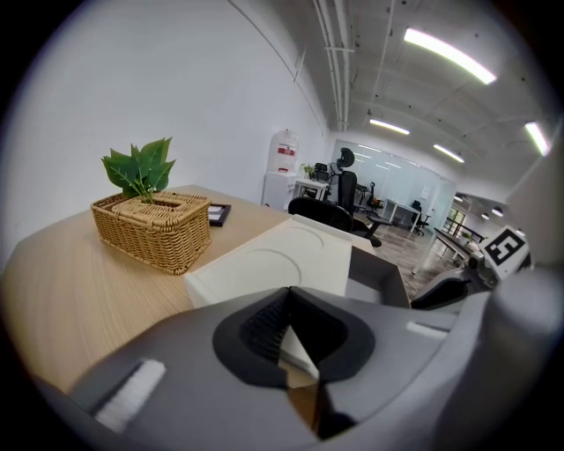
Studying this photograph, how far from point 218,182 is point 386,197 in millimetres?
4979

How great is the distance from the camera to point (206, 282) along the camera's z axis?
0.356ft

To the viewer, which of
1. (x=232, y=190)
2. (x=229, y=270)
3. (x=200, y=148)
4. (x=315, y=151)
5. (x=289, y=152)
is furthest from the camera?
(x=315, y=151)

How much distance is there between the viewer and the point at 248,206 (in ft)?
1.745

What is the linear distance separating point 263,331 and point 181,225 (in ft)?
0.617

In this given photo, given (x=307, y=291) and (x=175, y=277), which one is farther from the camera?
(x=175, y=277)

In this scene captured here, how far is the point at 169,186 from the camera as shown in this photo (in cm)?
59.1

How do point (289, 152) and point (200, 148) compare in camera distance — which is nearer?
point (200, 148)

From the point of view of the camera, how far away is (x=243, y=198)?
48.86 inches

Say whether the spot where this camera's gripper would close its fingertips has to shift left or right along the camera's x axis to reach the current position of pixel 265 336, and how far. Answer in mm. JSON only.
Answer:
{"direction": "left", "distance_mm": 20}

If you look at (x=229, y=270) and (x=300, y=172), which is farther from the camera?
(x=300, y=172)

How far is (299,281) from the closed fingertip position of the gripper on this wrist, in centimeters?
3.3

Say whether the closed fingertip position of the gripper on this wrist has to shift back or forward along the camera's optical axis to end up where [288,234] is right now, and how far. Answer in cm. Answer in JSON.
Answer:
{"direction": "forward", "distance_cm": 12.0}

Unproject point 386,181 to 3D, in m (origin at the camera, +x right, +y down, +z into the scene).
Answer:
(3.415, -1.449, 3.670)

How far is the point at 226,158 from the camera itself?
2.932 ft

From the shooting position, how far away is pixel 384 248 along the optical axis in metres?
2.177

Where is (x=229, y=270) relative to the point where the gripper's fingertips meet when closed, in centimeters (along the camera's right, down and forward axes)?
(-6.5, -0.4, 2.0)

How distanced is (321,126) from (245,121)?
276.5 cm

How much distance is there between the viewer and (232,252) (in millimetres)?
155

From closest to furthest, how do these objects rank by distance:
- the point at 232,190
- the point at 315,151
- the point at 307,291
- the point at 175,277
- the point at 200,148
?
1. the point at 307,291
2. the point at 175,277
3. the point at 200,148
4. the point at 232,190
5. the point at 315,151

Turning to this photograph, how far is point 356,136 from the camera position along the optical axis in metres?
3.610

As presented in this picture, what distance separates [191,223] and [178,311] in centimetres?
13.7

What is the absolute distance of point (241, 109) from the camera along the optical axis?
82.1cm

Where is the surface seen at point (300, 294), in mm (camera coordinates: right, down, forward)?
(12, 53, 93)

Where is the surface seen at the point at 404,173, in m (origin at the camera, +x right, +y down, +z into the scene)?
(3.962, -1.696, 3.330)

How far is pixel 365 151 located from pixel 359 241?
475.3 centimetres

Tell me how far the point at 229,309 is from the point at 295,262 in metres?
0.111
